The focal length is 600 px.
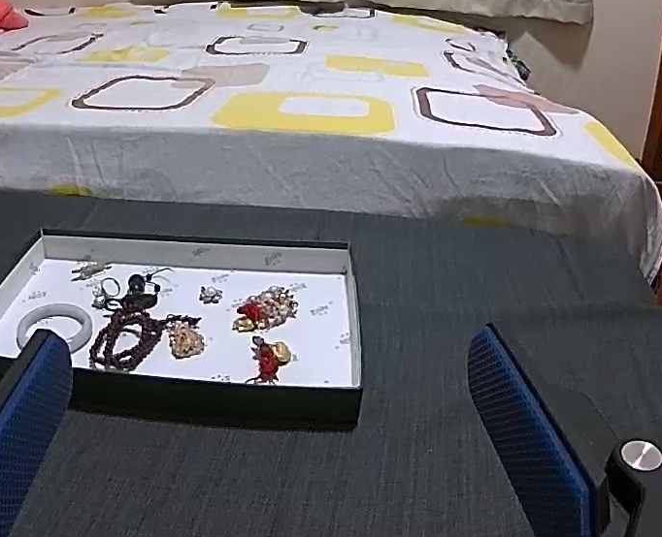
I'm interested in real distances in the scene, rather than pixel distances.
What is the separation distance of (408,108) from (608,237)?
1.188 feet

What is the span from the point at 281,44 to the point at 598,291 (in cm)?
102.0

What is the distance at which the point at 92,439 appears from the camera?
0.392 m

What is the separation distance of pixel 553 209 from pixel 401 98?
32.9 centimetres

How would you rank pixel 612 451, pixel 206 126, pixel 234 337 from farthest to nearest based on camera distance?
pixel 206 126
pixel 234 337
pixel 612 451

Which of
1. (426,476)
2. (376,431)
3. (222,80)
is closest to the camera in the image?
(426,476)

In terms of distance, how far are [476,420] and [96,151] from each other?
2.055 feet

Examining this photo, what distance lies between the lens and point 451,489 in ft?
1.240

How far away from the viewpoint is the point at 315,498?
14.58 inches

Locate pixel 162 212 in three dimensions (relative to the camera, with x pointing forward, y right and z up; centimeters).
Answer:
(74.2, -21.6, 7.0)

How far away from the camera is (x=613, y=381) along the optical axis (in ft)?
1.537

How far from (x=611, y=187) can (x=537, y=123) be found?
18.5cm

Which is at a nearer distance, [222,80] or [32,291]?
[32,291]

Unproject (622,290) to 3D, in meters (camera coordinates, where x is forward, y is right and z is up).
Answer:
(0.614, 0.328, -0.034)

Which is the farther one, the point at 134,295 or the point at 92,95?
the point at 92,95

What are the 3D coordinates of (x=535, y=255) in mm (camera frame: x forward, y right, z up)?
(677, 242, 10)

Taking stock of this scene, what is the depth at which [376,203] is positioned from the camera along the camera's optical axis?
2.530 ft

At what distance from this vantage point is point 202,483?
1.225ft

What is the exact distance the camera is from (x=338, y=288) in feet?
1.911

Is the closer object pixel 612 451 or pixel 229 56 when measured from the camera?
pixel 612 451

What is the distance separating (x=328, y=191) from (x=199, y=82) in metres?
0.406

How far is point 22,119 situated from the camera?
0.806m

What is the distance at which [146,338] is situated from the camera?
0.489 meters
